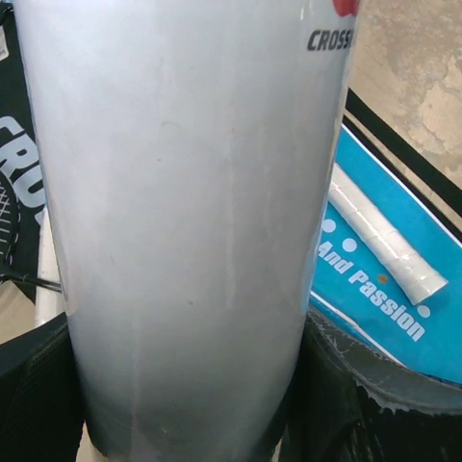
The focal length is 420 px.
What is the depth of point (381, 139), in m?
0.400
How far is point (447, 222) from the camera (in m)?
0.351
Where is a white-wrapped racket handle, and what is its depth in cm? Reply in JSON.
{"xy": [417, 276], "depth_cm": 31.4}
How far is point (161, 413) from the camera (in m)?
0.087
